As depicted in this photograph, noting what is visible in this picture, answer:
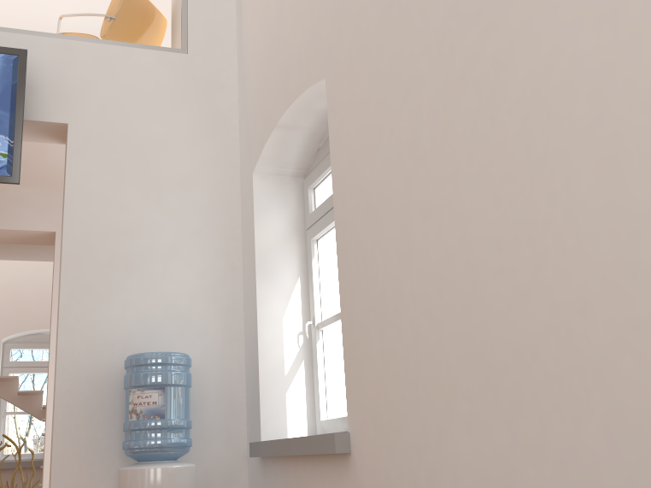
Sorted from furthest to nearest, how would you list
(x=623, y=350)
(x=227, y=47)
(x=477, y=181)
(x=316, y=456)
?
(x=227, y=47) → (x=316, y=456) → (x=477, y=181) → (x=623, y=350)

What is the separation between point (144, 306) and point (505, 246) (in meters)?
2.94

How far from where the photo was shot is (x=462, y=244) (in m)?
2.37

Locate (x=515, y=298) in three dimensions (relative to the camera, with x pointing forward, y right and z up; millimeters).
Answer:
(2104, 519, -149)

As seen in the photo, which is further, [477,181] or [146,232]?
[146,232]

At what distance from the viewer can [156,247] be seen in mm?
4723

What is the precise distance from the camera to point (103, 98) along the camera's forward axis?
4.85m

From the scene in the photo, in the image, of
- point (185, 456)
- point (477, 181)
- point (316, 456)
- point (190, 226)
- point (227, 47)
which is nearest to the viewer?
point (477, 181)

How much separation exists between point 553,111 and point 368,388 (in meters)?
1.42

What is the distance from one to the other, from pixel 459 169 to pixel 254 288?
241 centimetres

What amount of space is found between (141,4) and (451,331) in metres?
3.75

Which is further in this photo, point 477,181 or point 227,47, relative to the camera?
point 227,47

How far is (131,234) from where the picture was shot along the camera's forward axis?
4685mm

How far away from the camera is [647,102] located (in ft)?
5.49

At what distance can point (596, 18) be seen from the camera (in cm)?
183

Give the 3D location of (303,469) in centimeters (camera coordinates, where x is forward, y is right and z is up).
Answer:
(365, -11, -107)

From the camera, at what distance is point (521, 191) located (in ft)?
6.87

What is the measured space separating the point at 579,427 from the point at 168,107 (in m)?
3.81

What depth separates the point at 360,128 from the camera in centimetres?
317

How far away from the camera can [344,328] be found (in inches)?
127

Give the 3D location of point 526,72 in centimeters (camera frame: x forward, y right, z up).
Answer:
(209, 55, 47)

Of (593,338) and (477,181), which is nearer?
(593,338)

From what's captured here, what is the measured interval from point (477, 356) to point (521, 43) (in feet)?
2.99
